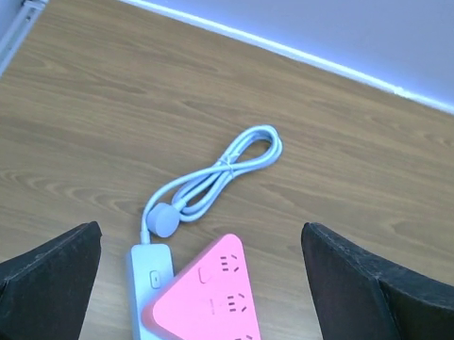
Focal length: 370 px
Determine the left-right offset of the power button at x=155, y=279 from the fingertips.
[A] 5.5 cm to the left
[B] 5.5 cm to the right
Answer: A
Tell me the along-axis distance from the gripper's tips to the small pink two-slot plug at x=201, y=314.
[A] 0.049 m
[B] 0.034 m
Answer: A
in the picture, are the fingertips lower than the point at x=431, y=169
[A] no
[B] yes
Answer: B
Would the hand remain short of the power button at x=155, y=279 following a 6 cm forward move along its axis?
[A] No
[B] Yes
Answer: B
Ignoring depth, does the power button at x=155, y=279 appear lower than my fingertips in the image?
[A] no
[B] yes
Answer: B
